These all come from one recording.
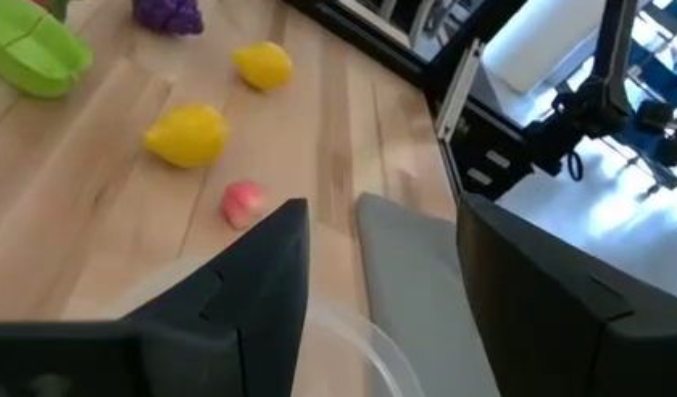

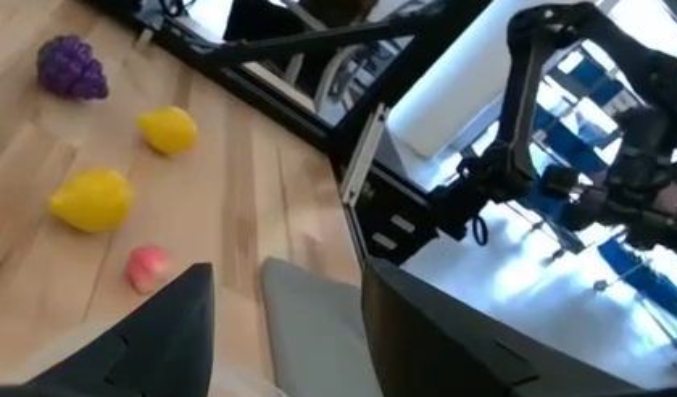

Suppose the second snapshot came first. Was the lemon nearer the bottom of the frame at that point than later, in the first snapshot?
yes
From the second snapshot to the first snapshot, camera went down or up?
down
